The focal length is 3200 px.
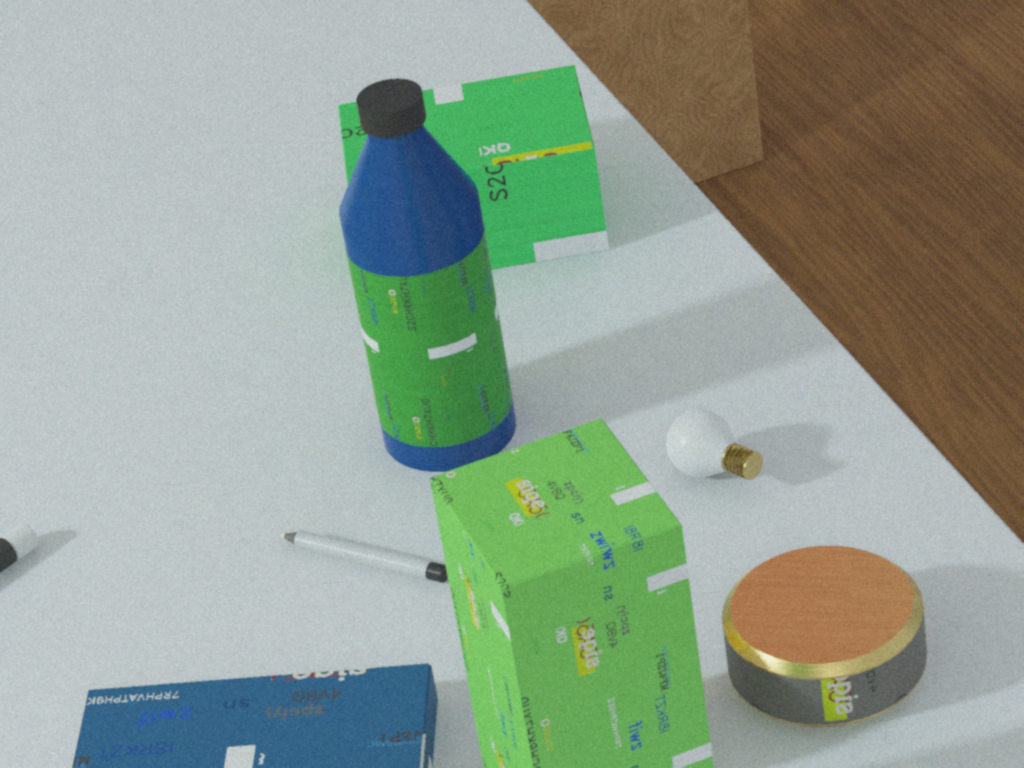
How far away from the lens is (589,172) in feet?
5.309

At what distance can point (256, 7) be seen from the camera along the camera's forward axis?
75.12 inches

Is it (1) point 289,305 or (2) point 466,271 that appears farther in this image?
(1) point 289,305

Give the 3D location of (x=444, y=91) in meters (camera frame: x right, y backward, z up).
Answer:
(-0.035, -1.674, 0.153)

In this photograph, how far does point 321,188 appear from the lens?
1.733 meters

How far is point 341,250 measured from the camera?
1681mm

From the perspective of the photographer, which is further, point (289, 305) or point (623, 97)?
point (623, 97)

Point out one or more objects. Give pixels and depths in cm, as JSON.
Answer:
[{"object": "bottle", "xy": [424, 290], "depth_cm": 145.2}, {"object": "bulb", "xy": [709, 447], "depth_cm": 146.2}]

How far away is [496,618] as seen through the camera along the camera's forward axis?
1136mm

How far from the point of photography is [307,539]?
147.3 centimetres

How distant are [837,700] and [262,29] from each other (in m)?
0.716

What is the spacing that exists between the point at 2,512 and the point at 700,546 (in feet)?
1.123

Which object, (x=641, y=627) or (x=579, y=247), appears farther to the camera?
(x=579, y=247)

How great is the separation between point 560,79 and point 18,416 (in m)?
0.331

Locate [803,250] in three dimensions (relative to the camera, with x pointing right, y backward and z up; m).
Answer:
(0.249, -2.730, 0.114)

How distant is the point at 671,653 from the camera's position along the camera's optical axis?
115.7 cm

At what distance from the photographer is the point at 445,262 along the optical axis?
1.448 meters

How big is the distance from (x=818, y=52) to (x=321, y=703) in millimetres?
1733
